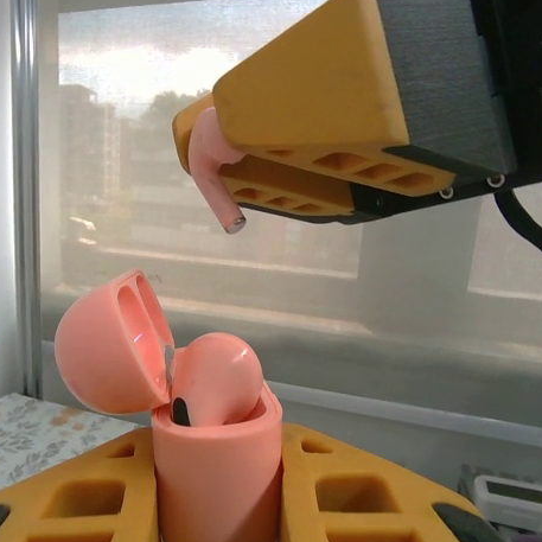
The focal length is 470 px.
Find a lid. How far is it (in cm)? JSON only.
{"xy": [113, 343], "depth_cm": 6.6}
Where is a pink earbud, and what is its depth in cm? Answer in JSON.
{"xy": [218, 380], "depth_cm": 7.3}
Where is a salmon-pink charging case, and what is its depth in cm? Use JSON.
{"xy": [218, 471], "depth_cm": 6.6}
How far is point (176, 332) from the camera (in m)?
0.82
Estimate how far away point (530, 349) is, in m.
0.66
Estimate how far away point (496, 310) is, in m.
0.66
